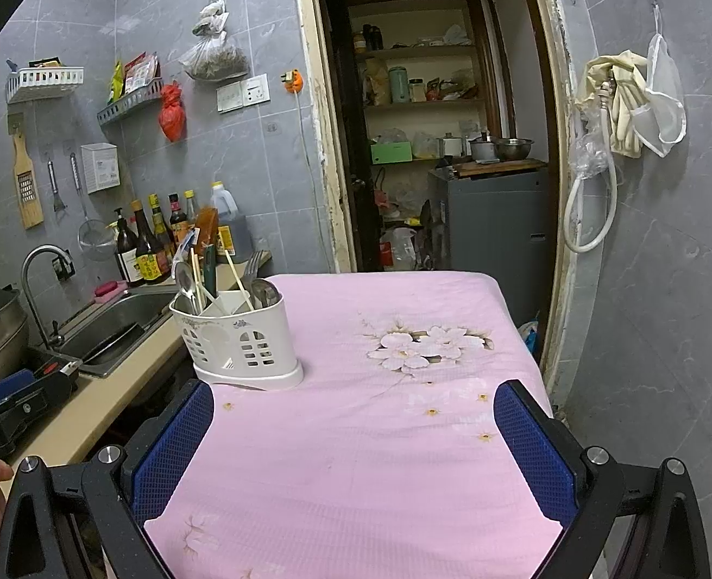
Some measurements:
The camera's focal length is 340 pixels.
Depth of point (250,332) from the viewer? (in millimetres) 412 mm
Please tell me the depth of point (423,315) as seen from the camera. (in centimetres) 58.5 cm
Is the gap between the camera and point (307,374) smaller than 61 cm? yes
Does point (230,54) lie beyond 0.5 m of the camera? yes
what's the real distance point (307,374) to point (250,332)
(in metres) 0.112 m
